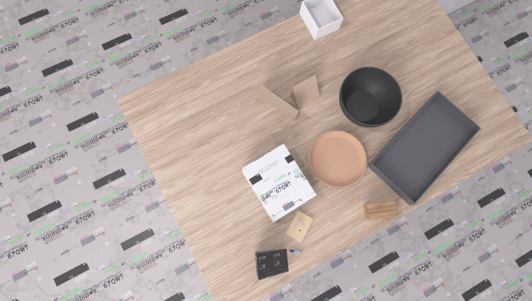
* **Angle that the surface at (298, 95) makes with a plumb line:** 34 deg
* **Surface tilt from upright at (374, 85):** 34 deg
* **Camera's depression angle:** 77 deg
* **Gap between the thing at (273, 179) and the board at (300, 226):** 0.3 in
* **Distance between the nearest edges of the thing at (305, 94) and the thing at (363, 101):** 2.5 in
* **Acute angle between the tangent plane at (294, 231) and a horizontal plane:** 0 deg
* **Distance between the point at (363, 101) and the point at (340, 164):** 8.2 in
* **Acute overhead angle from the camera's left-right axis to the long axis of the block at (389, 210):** 6 deg
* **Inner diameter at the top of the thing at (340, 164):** 6.3 in
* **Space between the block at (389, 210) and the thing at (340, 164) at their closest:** 2.5 in
